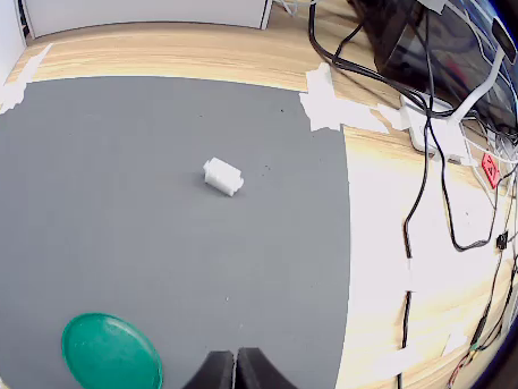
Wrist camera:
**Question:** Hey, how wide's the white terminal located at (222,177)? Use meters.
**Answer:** That'd be about 0.021 meters.

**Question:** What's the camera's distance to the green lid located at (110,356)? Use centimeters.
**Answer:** Estimated at 18.4 centimeters.

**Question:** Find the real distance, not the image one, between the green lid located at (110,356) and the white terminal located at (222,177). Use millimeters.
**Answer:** I'd say 168 millimeters.

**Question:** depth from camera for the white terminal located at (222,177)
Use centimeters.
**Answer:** The depth is 23.9 centimeters.

